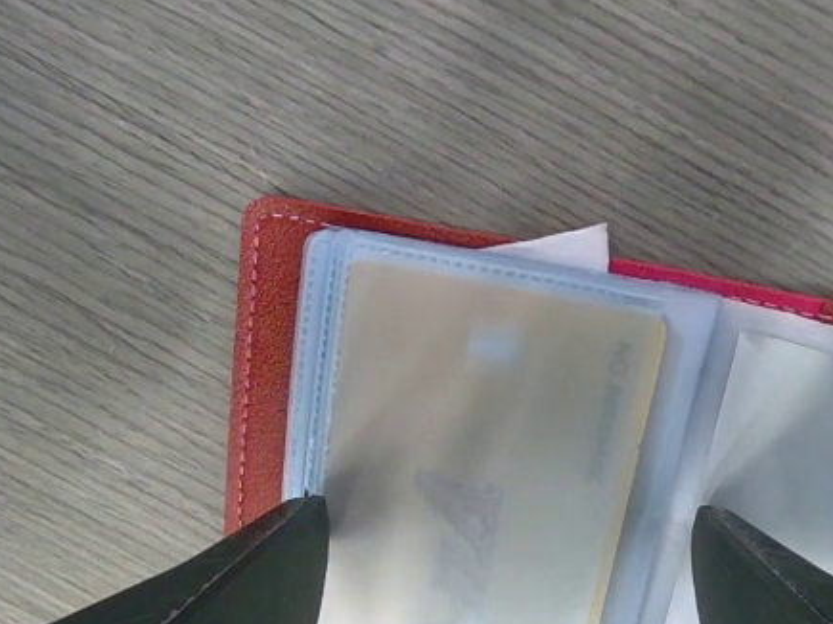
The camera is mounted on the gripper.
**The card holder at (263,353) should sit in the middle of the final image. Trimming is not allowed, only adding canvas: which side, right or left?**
left

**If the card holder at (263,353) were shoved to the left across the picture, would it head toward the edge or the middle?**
the edge

